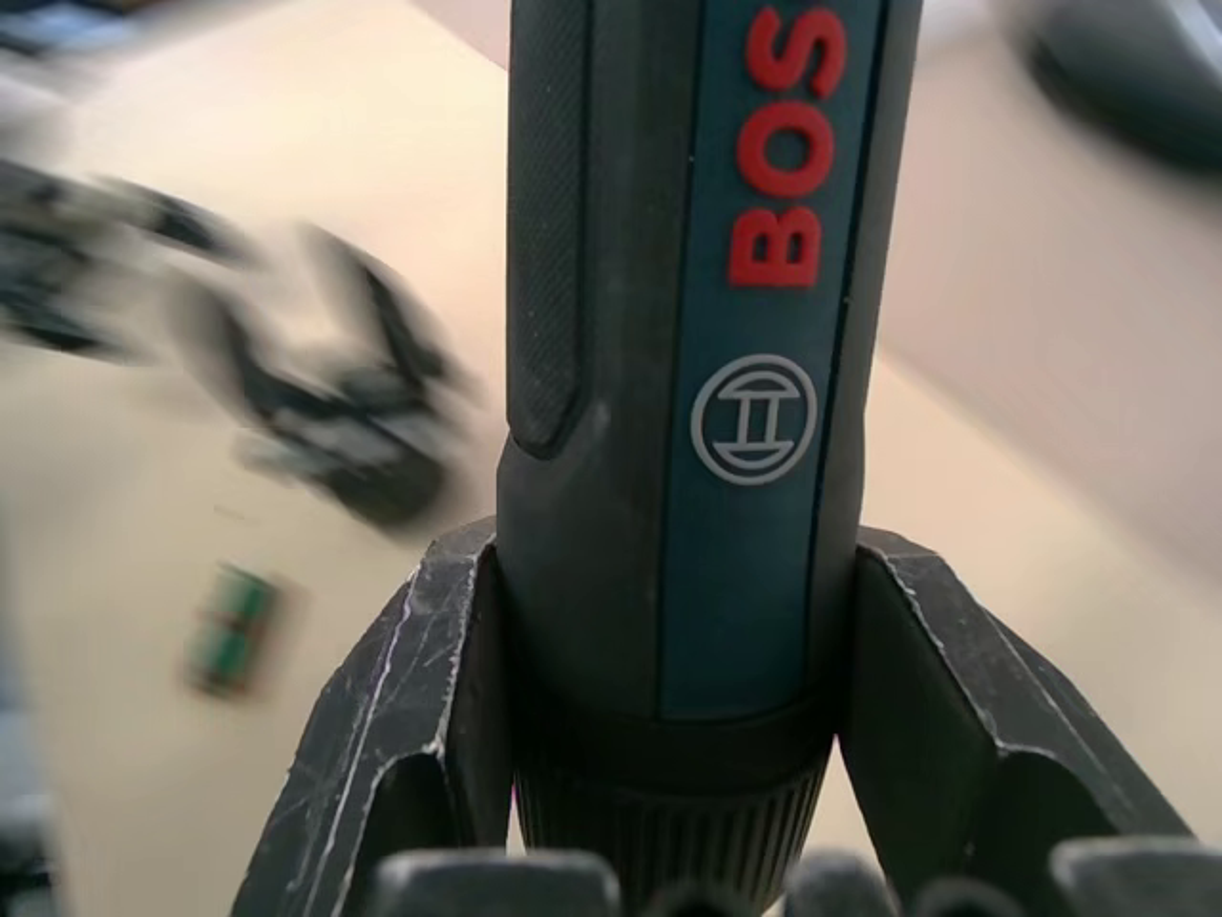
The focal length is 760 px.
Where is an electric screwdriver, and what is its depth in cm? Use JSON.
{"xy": [707, 148], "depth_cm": 5.7}
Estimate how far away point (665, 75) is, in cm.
5.6
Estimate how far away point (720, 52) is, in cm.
5.6
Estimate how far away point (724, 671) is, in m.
0.070
